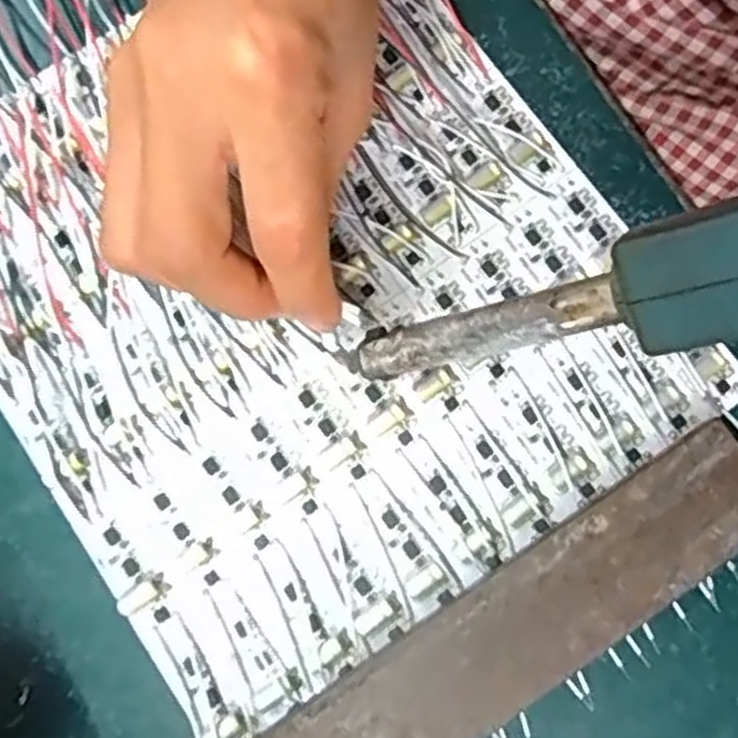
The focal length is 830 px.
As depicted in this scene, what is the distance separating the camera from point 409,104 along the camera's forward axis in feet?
0.92

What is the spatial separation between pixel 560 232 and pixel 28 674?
21.3cm

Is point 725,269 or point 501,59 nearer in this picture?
point 725,269

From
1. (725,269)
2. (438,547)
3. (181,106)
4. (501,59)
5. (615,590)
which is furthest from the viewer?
(501,59)

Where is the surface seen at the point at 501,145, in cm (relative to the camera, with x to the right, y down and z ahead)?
(4.5, -7.6, 27.4)

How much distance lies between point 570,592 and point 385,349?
0.09 metres

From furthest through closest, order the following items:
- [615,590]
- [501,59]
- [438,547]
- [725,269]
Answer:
[501,59]
[438,547]
[615,590]
[725,269]

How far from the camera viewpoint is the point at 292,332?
273 mm

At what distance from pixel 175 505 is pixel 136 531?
14 millimetres

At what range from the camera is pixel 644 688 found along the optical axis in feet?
0.78

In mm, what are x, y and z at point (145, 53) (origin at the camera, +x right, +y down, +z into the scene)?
(-53, -76, 204)

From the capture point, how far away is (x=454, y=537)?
253mm

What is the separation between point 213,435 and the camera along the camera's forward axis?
0.27 metres

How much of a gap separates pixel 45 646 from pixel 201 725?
55mm

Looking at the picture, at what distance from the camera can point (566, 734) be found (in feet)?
0.79

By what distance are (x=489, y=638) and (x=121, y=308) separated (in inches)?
6.10

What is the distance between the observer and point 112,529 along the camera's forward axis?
0.886ft

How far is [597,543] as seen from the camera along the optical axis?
0.770 feet

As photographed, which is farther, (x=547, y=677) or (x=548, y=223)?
(x=548, y=223)

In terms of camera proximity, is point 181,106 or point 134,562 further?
point 134,562

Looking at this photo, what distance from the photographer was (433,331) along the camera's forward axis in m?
0.22

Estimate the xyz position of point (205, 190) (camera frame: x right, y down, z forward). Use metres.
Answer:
(-0.040, -0.046, 0.216)

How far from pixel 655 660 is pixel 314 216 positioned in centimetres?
16.1
